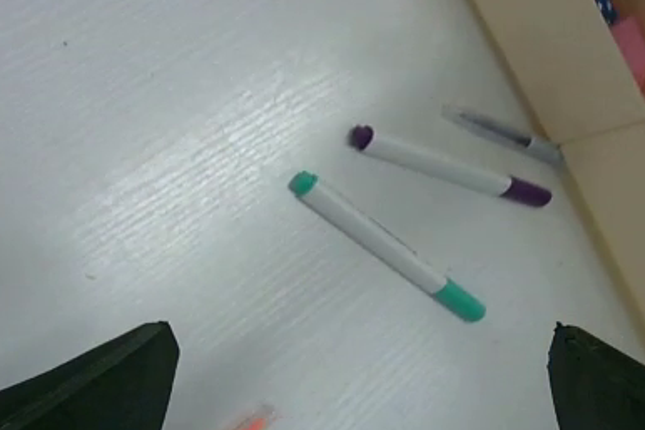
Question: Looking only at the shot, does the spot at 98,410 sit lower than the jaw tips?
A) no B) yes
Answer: B)

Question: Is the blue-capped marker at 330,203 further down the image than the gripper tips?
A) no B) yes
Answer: A)

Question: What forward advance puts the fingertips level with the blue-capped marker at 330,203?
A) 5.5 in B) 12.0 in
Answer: A)

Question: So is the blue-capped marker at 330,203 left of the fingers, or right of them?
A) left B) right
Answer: A)

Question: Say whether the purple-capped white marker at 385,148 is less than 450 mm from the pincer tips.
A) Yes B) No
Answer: A)

